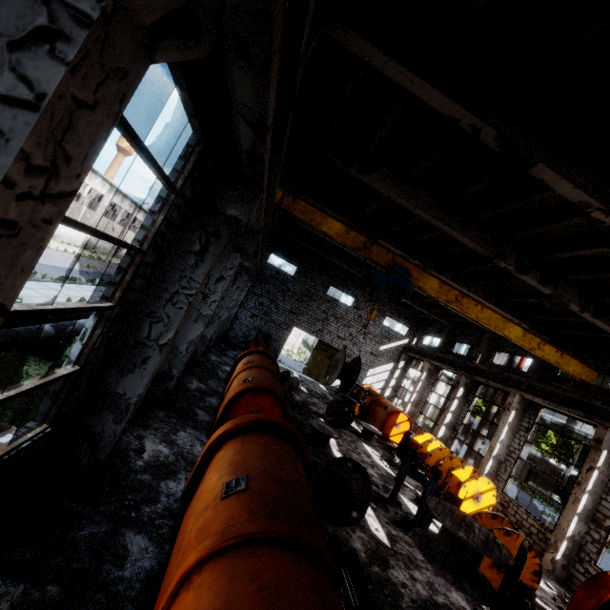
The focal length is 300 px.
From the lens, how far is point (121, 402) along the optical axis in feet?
18.0

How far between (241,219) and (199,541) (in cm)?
500

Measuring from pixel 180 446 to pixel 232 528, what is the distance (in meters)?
5.23

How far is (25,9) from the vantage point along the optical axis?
1.13 meters

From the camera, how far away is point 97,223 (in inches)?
1700

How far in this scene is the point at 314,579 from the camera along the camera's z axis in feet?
10.8

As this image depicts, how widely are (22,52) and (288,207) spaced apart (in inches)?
430

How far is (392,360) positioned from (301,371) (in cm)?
994

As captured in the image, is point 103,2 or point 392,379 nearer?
point 103,2

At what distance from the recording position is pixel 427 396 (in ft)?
83.0

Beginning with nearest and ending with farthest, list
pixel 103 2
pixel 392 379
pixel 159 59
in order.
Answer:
pixel 103 2, pixel 159 59, pixel 392 379

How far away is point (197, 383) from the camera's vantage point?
1366 centimetres

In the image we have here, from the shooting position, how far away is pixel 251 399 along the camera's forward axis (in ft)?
31.9

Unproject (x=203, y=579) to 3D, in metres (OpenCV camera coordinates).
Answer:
(-1.08, 2.92, 3.24)

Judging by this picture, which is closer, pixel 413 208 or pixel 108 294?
pixel 108 294

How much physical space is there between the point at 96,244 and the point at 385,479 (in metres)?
50.0

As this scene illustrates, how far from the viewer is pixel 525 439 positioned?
16422 millimetres

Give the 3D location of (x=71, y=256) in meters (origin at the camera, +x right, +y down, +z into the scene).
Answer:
(-24.47, -5.05, 32.03)

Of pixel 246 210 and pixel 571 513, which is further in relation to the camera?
pixel 571 513

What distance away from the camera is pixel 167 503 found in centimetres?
630

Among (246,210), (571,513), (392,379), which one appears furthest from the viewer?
(392,379)

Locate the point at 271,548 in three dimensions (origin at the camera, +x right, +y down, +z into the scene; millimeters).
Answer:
(-386, 2780, 3482)

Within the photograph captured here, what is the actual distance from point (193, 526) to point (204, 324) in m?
6.26
